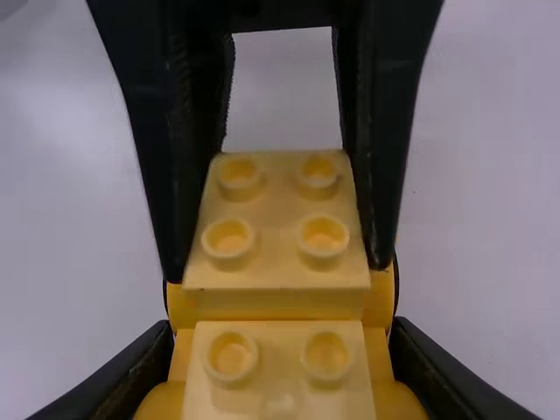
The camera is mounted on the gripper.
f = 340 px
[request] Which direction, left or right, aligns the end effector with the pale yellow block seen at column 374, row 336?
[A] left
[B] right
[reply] [B] right
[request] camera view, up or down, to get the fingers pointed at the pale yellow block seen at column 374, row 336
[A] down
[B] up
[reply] [B] up
